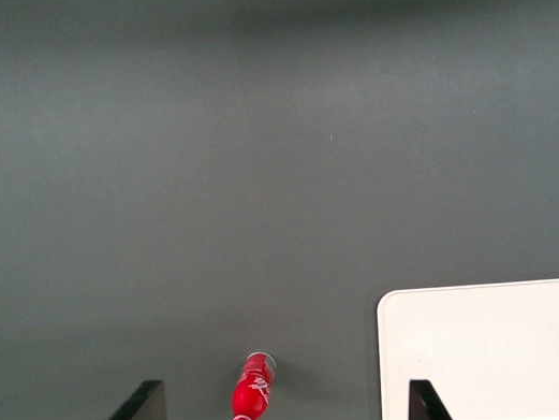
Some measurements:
(1) How much approach distance remains between the fingertips and the bottle at (251, 397)?
1. 15 inches
2. 32 inches
Solution: 1
(2) To get my fingers lined up with the bottle at (251, 397), which way and how far do I move sideways?
1. 3 inches left
2. 3 inches right
Solution: 1
(3) What is the up/down distance the TCP must travel in the tool frame to align with the bottle at (251, 397)?
1. 8 inches down
2. 8 inches up
Solution: 1
